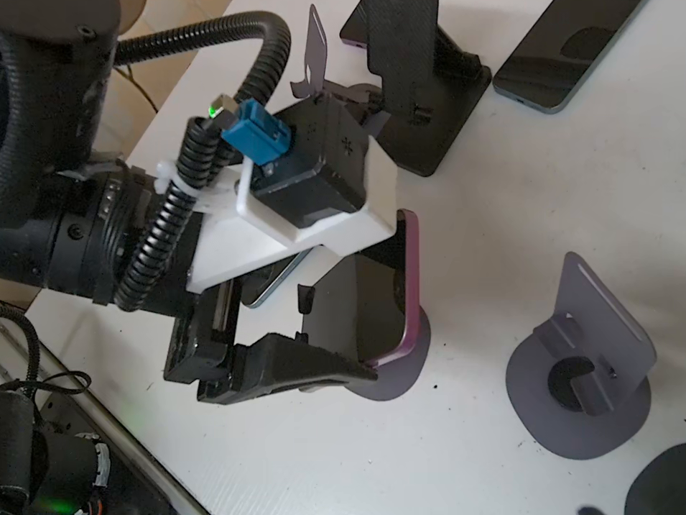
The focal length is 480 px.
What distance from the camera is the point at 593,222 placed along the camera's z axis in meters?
0.357

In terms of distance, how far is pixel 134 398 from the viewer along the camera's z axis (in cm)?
47.6

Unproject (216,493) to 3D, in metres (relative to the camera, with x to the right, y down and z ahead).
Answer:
(-0.103, 0.180, 0.399)

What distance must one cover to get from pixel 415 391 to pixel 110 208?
9.69 inches

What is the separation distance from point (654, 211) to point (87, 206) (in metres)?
0.357

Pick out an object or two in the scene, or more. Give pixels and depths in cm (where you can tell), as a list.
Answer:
- unoccupied grey stand (580, 362)
- white table (398, 513): 33.4 cm
- phone stand (406, 378): 36.9 cm

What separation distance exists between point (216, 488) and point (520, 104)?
400 mm

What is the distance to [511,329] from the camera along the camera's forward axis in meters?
0.351

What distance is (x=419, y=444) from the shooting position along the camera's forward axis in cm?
34.6

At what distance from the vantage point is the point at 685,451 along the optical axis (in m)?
0.280

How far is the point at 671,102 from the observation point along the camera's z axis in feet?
1.209

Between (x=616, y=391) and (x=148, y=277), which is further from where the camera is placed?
(x=616, y=391)

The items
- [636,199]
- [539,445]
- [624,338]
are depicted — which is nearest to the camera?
[624,338]

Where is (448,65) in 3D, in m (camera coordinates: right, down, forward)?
(0.099, -0.167, 0.452)

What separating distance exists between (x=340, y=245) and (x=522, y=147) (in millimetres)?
273

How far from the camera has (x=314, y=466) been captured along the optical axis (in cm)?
37.2

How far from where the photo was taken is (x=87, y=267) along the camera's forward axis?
0.667ft

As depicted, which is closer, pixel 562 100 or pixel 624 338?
pixel 624 338
